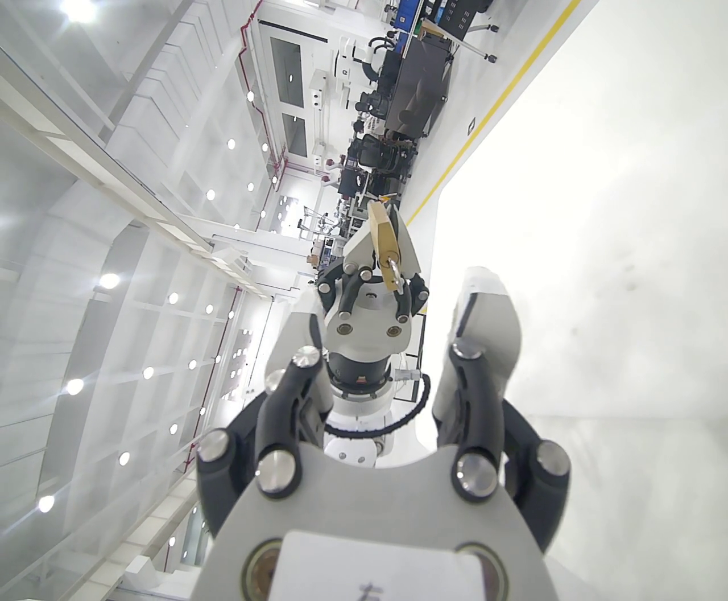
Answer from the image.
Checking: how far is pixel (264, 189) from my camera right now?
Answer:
232.9 inches
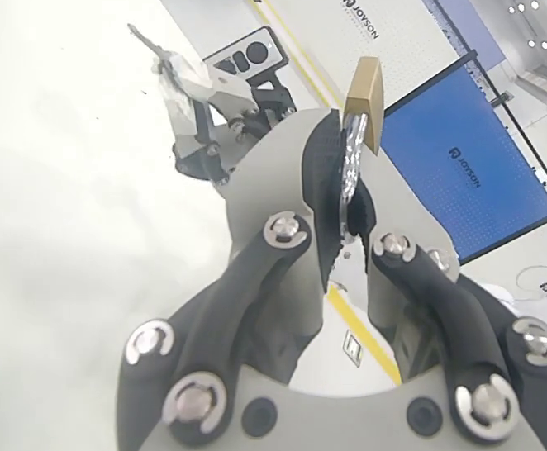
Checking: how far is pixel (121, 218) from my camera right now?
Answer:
18.2 inches
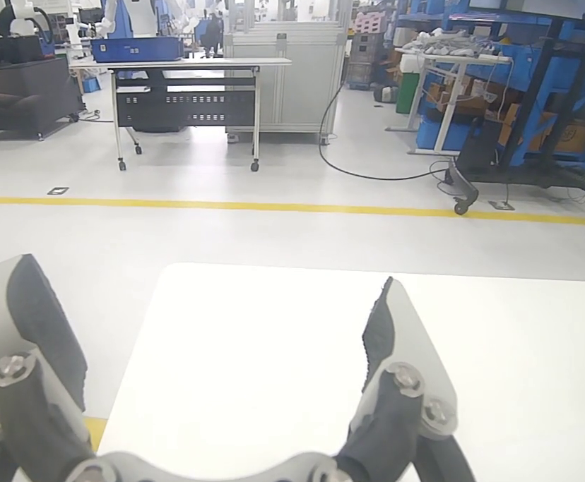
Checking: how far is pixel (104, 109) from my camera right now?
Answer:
147.6 inches
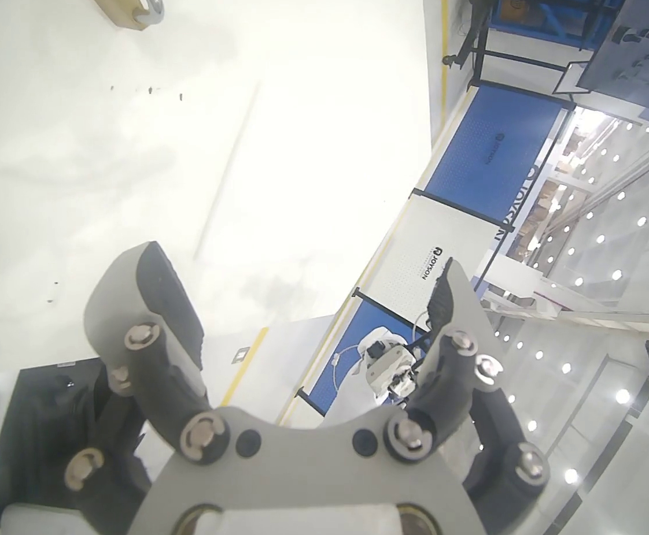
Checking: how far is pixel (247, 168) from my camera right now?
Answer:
11.2 inches
